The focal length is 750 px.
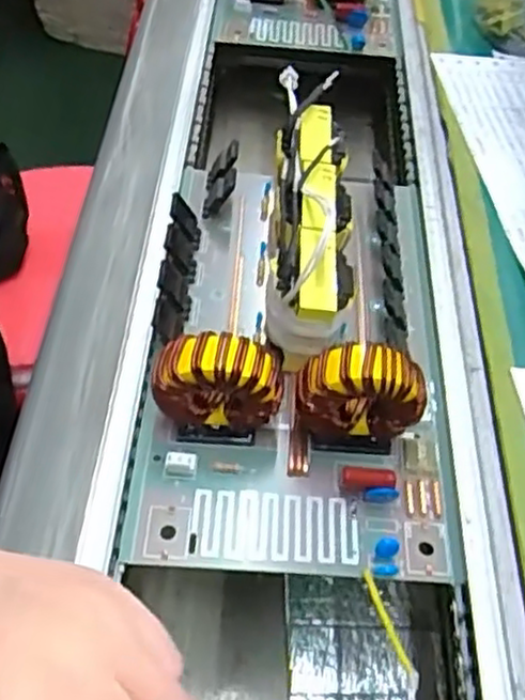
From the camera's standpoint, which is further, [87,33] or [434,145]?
[87,33]

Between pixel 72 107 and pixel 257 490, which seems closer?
pixel 257 490

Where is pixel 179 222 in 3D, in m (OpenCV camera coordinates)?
(-0.041, -0.064, 0.369)

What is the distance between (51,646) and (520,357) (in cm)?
23.3

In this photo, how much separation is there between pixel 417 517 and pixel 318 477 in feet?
0.14

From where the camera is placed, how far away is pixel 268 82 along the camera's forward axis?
60.2 centimetres

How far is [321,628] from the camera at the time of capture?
0.38 meters

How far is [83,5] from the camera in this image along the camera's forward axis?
1.63 m

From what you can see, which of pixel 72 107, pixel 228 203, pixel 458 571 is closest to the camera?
pixel 458 571

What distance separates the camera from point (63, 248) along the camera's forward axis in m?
0.73

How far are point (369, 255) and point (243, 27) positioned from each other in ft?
0.74

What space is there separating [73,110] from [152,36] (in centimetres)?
149.1

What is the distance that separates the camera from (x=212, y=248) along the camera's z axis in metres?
0.39

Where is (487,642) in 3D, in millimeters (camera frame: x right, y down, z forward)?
(81, 105, 278)

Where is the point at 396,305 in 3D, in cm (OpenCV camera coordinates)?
(6.2, -2.1, 34.4)

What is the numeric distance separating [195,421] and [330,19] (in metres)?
0.34

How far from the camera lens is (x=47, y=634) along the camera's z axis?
0.20m

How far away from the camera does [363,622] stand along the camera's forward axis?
0.38m

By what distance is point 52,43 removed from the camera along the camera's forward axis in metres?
1.77

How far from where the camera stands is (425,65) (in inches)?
18.87

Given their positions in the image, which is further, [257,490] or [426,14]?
[426,14]

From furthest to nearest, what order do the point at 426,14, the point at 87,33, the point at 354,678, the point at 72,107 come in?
the point at 72,107 > the point at 87,33 > the point at 426,14 > the point at 354,678

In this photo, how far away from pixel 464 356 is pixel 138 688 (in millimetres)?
207
